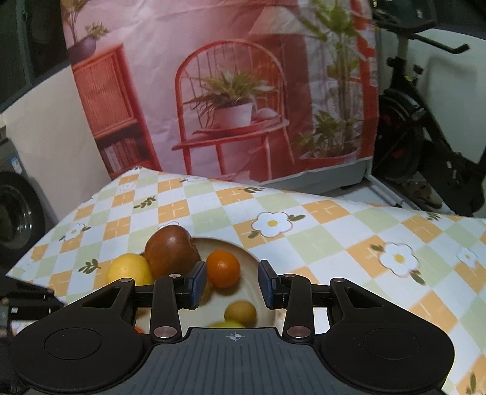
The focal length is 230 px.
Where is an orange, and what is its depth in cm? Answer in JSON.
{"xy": [221, 263], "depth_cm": 22.3}
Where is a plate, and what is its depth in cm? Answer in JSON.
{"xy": [210, 313], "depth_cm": 20.9}
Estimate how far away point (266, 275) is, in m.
0.118
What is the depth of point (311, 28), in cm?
61.4
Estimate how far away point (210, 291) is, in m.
0.231
